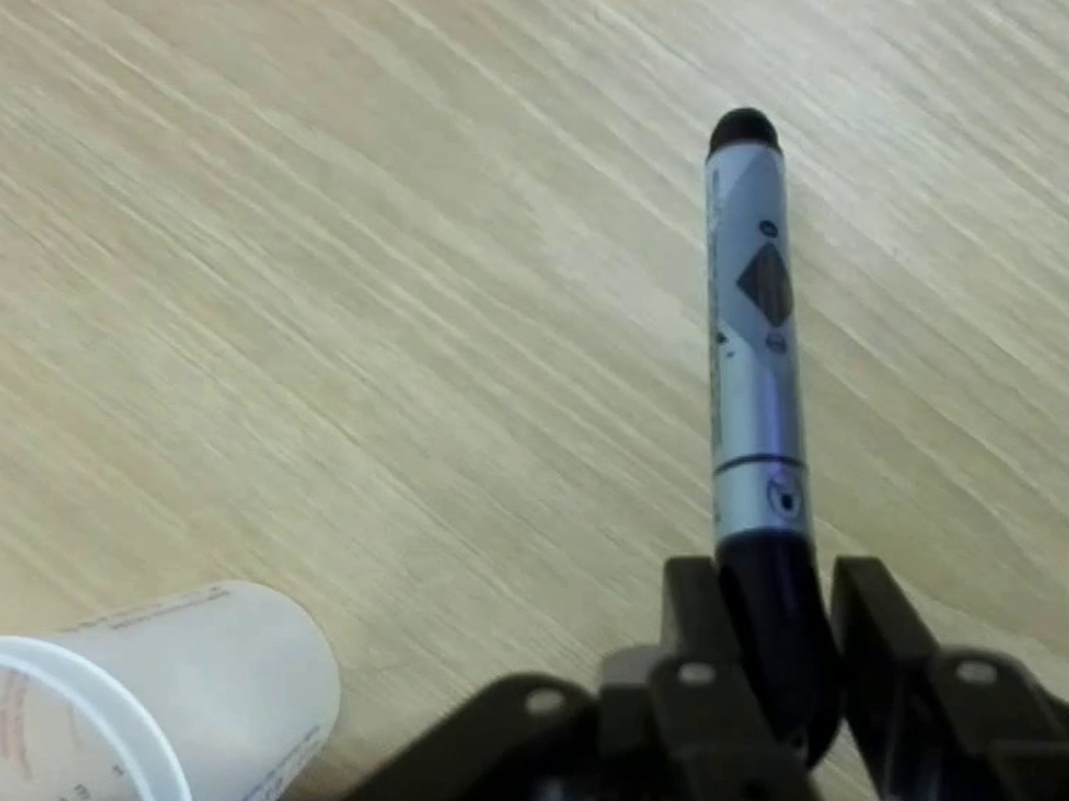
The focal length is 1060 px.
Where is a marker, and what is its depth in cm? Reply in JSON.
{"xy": [760, 508], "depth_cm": 16.9}
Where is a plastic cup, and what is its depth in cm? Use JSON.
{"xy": [62, 764], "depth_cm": 31.6}
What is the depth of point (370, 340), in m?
0.316
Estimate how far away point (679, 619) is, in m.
0.148
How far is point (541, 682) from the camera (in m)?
0.122
